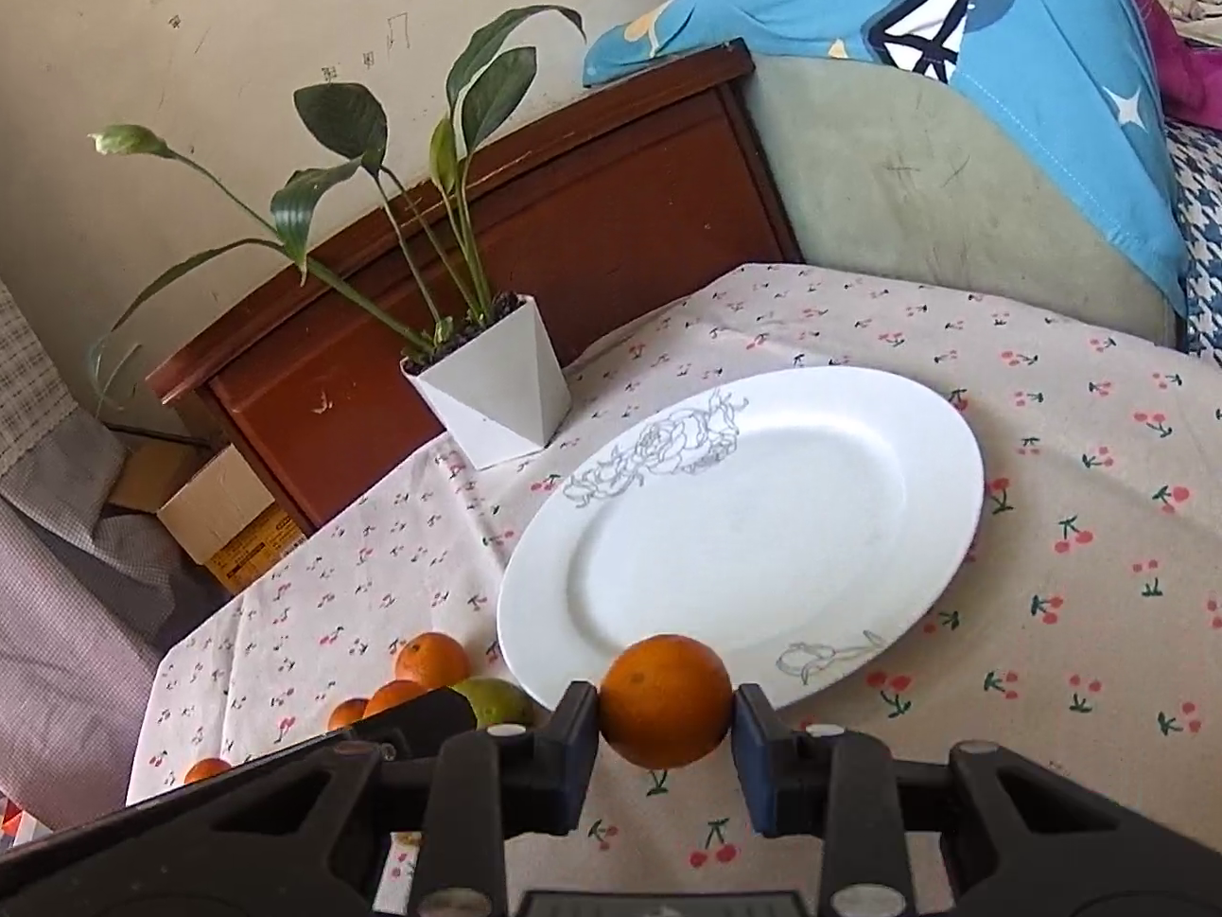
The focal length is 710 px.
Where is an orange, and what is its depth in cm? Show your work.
Location: (667, 694)
Opposite edges: (665, 635), (665, 768)
Size in pixels = 768 - 635 = 133 px
Physical size ≈ 2.7 cm
Distance = focal length · physical size / size in pixels = 710 · 2.7 / 133 = 14.4 cm
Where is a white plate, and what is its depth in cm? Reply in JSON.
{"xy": [782, 519], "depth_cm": 27.6}
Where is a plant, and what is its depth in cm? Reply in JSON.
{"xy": [340, 113], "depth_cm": 37.6}
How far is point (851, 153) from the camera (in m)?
0.42
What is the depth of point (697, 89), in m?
0.44
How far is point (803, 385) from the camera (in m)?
0.33
